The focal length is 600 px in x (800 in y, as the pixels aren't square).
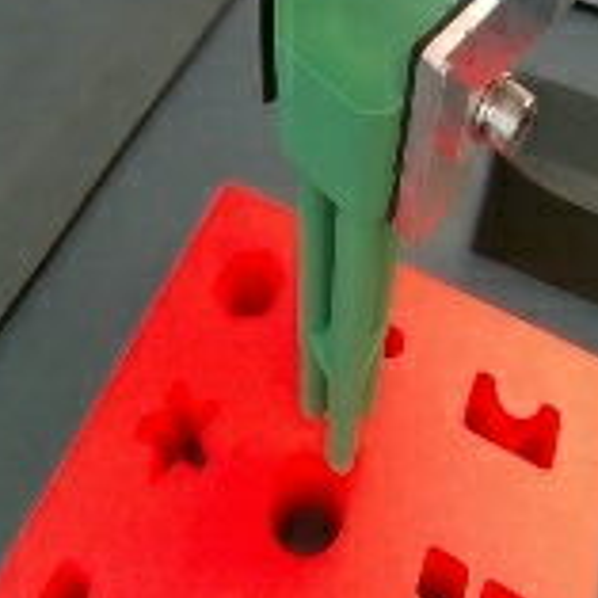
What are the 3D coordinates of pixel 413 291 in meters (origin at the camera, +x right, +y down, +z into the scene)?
(0.060, -0.003, 0.313)

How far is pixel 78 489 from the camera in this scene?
272 millimetres

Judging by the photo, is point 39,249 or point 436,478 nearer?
point 436,478

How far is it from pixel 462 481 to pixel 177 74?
0.333 meters

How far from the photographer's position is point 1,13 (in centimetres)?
37.1

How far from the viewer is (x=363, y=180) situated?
12.9 centimetres

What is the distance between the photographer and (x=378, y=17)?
12.8 centimetres

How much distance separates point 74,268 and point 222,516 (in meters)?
0.190

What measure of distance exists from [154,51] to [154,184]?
8.9 centimetres

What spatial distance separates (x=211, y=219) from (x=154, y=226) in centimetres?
8.1

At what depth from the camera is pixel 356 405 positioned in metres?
0.201

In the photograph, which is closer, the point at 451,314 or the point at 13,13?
the point at 451,314

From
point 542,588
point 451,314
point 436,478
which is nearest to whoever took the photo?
point 542,588

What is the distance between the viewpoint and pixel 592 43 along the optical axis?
1.556 ft

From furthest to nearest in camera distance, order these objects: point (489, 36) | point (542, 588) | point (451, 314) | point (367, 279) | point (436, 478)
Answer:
point (451, 314), point (436, 478), point (542, 588), point (367, 279), point (489, 36)

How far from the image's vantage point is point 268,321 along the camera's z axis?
1.011 ft

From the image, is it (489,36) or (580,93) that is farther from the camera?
(580,93)

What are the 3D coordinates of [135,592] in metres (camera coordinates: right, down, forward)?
(-0.067, 0.091, 0.252)

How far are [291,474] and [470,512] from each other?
0.082 metres

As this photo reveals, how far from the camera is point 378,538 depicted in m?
0.259

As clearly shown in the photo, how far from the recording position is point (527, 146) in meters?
0.413

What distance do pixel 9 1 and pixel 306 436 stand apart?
0.283 meters

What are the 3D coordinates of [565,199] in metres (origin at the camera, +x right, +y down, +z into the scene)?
(0.150, -0.042, 0.329)
